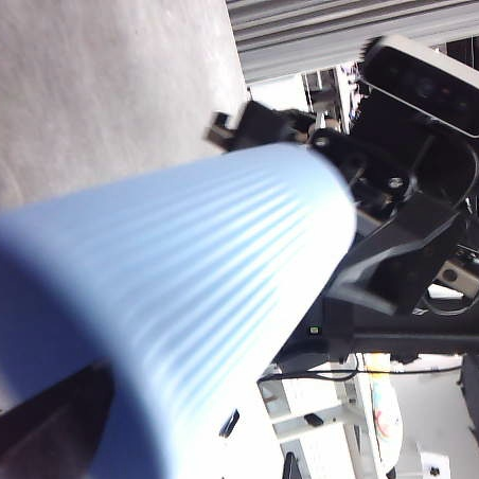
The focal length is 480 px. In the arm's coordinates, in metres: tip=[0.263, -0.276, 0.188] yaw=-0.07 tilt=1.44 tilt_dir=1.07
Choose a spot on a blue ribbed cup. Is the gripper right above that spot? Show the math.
Blue ribbed cup: at (177, 275)
Spot straight below the gripper: (242, 379)
Offset right in the image ≈ -0.030 m
Offset up in the image ≈ 0.013 m
Image right, in the arm's axes = (cos(yaw), sin(yaw)) = (cos(-0.07), sin(-0.07)) = (0.998, -0.070)
Image up, in the arm's axes = (-sin(yaw), cos(yaw)) = (0.070, 0.998)
Move = offset right × image right + offset up × image up = -0.030 × (0.998, -0.070) + 0.013 × (0.070, 0.998) = (-0.029, 0.015) m
Goal = tip + move = (0.263, -0.276) + (-0.029, 0.015) = (0.234, -0.261) m
Length of the move = √((-0.029)² + 0.015²) = 0.033 m
Lined up (within 0.02 m)? 0.033 ≥ 0.02, so no
